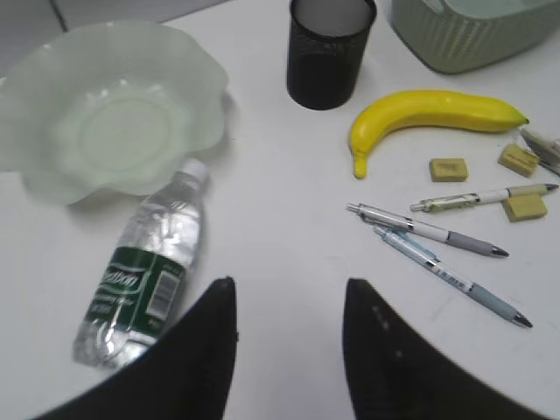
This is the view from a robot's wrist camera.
### Can you tell how far the spot at (413, 364) is from the camera? Answer in a sentence.
That's 7.6cm.

### depth of the spot at (56, 401)
Tell me briefly.
32.6cm or so.

### distance camera the spot at (360, 179)
Answer in a sentence.
I'd estimate 42.2cm.

### does the spot at (255, 203) sit further than 60cm away from the lens
no

### Now find how far the spot at (255, 203) is from the spot at (56, 401). Answer in a sentence.
I'd say 22.2cm.

### Looking at this photo, what's the depth of the spot at (466, 125)? Answer in a sentence.
It's roughly 44.6cm from the lens.

### For this image, determine the depth of the spot at (229, 149). Tell me briefly.
43.5cm or so.

### How far does the camera sit from the spot at (304, 227)? Tell me briefly.
Around 39.7cm.

